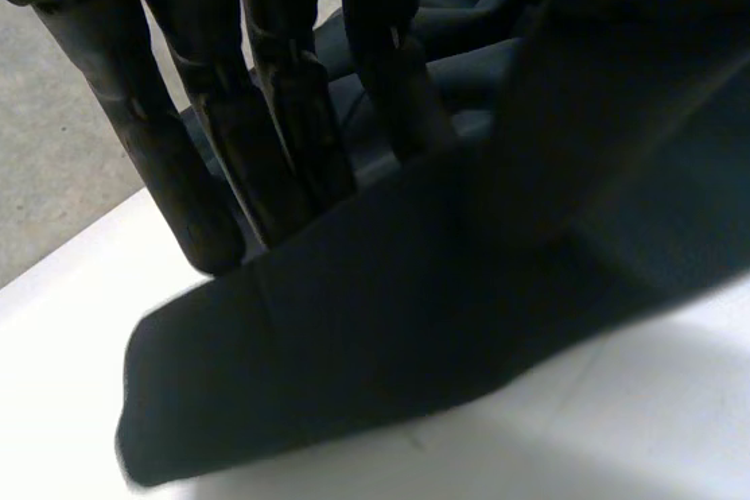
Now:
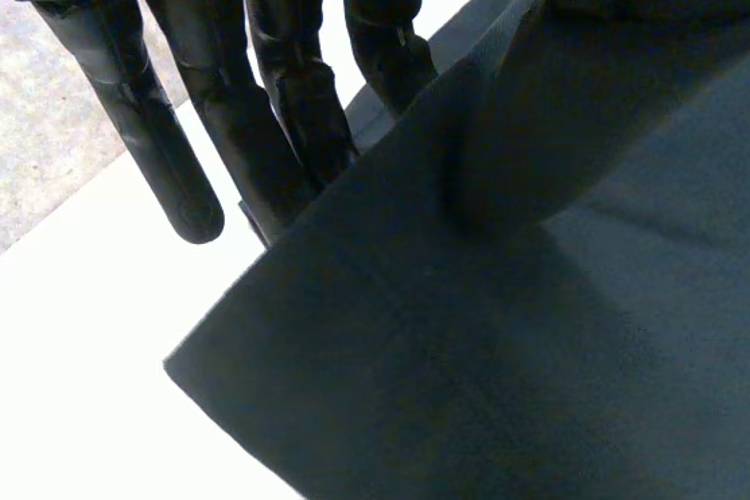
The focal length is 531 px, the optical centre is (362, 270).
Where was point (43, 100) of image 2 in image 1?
[39, 129]
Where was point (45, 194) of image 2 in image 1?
[28, 241]
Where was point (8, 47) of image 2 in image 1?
[3, 66]
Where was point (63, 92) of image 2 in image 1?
[64, 122]
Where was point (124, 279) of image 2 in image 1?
[92, 315]
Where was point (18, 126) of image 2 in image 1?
[4, 157]
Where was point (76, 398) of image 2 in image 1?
out of view
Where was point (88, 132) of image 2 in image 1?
[89, 170]
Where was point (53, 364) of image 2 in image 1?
out of view
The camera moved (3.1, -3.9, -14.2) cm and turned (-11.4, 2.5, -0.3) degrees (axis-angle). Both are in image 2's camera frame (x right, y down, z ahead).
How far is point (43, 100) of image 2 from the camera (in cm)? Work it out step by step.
Same point in image 1: (39, 129)
Lens distortion: small
Corrected for the turn = (39, 129) rotated by (11.4, -2.5, 0.3) degrees = (-20, 0)
Shift in y = 0 - 100 = -100 px
Pixels from centre = 0 - 270 = -270 px
Depth = (focal length × move down - pixels from centre × move ahead) / shift = (531 × (-3.9) - (-270) × (-14.2)) / (-100) = (-2070.9 - 3834) / (-100) = -5904.9 / (-100) = 59.0 cm
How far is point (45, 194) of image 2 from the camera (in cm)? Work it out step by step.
Same point in image 1: (28, 241)
Lens distortion: small
Corrected for the turn = (28, 241) rotated by (11.4, -2.5, 0.3) degrees = (-16, 128)
Shift in y = 128 - 194 = -66 px
Pixels from centre = 128 - 270 = -142 px
Depth = (focal length × move down - pixels from centre × move ahead) / shift = (531 × (-3.9) - (-142) × (-14.2)) / (-66) = (-2070.9 - 2016.4) / (-66) = -4087.3 / (-66) = 61.9 cm
